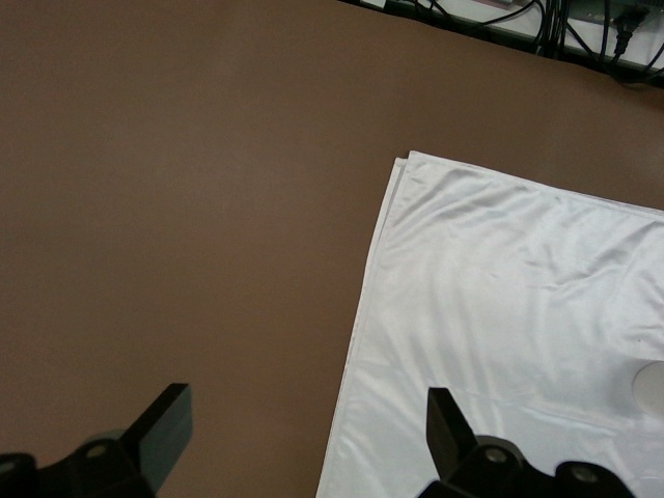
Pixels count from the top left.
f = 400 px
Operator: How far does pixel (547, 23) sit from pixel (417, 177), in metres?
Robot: approximately 0.304 metres
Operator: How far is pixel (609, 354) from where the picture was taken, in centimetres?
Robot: approximately 63.0 centimetres
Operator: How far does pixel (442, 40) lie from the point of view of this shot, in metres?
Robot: approximately 0.612 metres
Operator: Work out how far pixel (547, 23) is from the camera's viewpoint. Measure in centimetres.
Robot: approximately 60.5 centimetres
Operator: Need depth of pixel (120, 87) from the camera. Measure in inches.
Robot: approximately 24.7 inches
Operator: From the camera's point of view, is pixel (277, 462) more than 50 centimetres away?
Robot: yes
